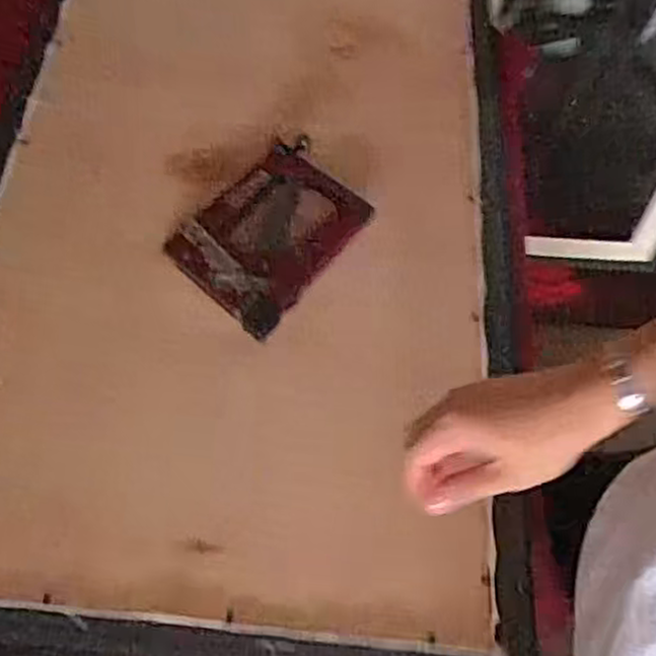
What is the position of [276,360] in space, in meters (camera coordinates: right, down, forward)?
(-0.045, 0.028, 0.658)

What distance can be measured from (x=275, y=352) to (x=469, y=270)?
19.9 cm

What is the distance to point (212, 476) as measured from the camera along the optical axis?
61.0cm

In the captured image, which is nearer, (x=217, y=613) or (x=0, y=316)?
(x=217, y=613)

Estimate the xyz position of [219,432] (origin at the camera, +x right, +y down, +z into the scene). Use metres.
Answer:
(-0.090, 0.086, 0.632)

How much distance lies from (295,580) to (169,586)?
91 mm

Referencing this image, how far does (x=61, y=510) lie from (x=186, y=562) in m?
0.109

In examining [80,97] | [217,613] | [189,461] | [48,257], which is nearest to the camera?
[217,613]

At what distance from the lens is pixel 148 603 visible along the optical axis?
54.7cm

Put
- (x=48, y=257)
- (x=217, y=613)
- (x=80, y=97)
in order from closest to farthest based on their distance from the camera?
(x=217, y=613) < (x=48, y=257) < (x=80, y=97)

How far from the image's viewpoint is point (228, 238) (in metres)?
0.664

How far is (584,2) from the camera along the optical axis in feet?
4.039

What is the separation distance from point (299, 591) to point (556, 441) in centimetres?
21.8

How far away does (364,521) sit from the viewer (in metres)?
0.609

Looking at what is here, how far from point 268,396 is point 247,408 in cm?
2.0

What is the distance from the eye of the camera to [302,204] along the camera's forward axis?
0.685 metres

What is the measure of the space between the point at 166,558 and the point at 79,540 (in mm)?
71

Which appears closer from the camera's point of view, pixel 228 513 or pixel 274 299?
pixel 228 513

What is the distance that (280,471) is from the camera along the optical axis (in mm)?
625

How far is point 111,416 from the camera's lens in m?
0.632

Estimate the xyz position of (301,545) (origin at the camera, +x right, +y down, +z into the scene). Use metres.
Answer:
(-0.021, 0.165, 0.590)

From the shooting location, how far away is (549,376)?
497 millimetres
